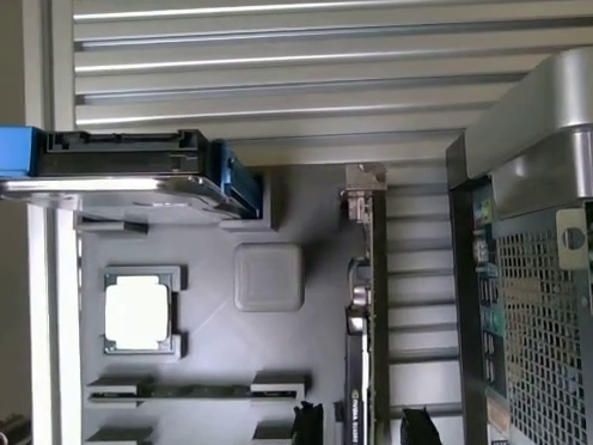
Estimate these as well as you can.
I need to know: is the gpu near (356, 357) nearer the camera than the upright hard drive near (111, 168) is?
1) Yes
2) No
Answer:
2
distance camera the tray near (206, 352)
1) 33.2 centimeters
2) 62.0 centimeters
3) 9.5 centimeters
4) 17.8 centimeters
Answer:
1
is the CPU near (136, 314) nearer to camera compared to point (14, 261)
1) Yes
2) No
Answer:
1
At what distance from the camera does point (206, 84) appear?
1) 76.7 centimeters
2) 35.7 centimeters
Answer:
2
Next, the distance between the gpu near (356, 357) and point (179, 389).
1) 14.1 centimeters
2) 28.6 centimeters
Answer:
1
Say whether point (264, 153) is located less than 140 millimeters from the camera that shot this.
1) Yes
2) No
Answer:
2
